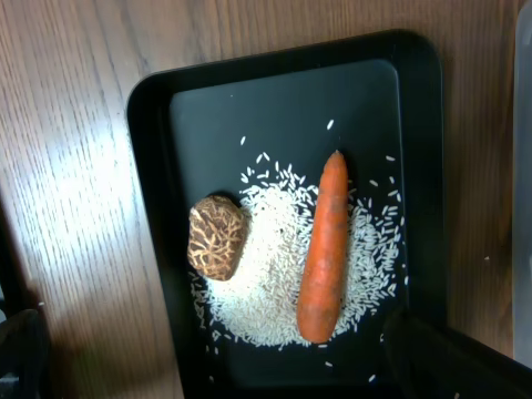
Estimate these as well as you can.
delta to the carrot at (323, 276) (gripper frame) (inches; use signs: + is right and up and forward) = [+2.9, -3.3, +5.1]
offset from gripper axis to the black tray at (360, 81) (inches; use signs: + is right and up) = [+3.8, +1.5]
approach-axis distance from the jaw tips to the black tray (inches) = 7.0
